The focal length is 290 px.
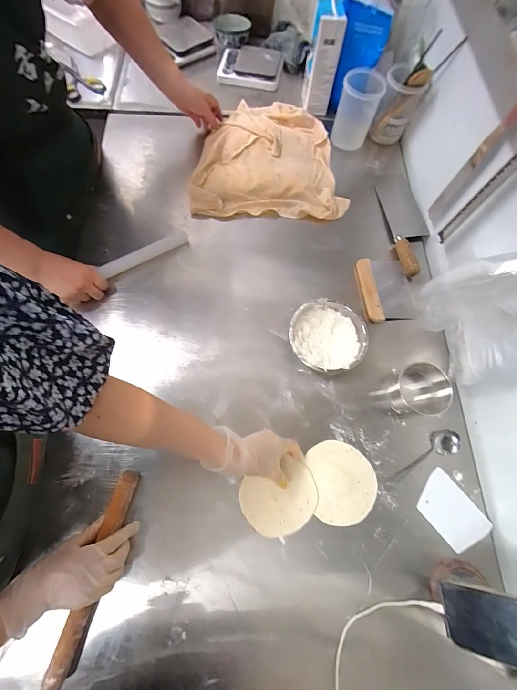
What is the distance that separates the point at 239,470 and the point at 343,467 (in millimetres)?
208

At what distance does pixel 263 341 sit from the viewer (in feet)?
1.95

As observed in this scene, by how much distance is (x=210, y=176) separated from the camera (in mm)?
704

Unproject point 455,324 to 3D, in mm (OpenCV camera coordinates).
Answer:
(390, -41, 570)

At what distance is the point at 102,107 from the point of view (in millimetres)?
803

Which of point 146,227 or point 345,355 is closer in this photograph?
point 345,355

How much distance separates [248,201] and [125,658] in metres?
0.88

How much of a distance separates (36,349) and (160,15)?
1.18 meters

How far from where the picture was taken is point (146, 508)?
1.631 feet

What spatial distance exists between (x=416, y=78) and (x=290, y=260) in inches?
19.28

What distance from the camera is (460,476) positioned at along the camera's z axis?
20.63 inches

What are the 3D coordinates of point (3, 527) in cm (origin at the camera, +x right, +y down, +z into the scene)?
(-32.7, 23.3, 36.9)

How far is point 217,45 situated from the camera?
89.2cm

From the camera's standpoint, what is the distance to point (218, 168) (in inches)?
28.24

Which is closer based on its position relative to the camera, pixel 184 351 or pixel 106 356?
pixel 106 356

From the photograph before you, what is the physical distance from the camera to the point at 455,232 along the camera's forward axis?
1.890ft

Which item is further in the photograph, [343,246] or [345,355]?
[343,246]

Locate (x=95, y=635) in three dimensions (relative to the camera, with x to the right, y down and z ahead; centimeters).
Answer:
(-34.0, 60.6, 60.2)

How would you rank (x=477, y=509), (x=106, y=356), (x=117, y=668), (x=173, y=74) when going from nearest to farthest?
(x=106, y=356)
(x=117, y=668)
(x=477, y=509)
(x=173, y=74)

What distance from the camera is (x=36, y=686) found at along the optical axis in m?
0.69

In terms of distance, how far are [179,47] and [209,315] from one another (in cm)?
83.9

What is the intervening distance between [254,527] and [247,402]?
21.1cm

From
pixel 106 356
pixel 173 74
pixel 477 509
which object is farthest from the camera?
pixel 173 74
